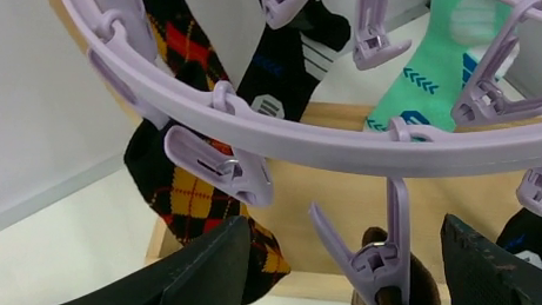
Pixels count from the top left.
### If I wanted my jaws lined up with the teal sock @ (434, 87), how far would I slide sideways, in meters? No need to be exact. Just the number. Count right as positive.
+0.10

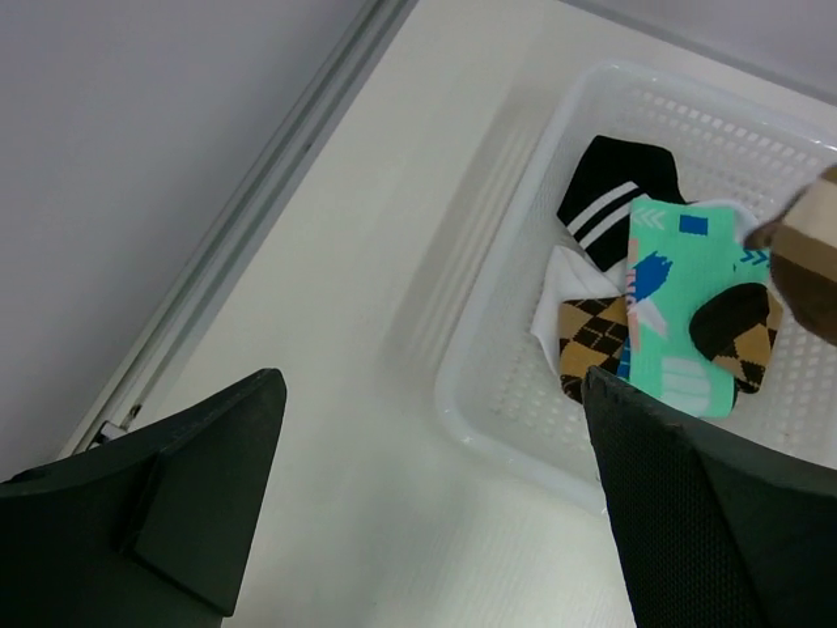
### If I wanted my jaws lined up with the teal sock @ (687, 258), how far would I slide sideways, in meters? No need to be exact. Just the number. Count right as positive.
+0.21

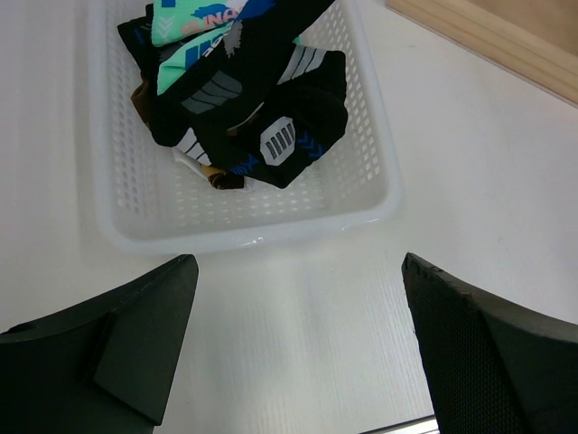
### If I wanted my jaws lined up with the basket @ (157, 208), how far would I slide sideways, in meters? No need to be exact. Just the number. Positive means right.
-0.14

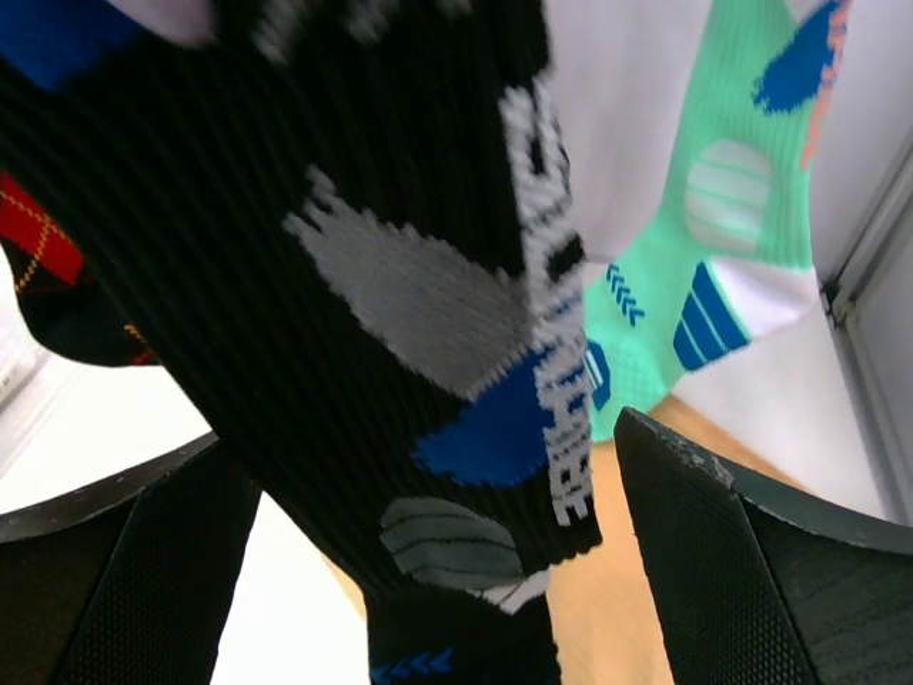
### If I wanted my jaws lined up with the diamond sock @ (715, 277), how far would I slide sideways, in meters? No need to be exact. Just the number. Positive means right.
+0.13

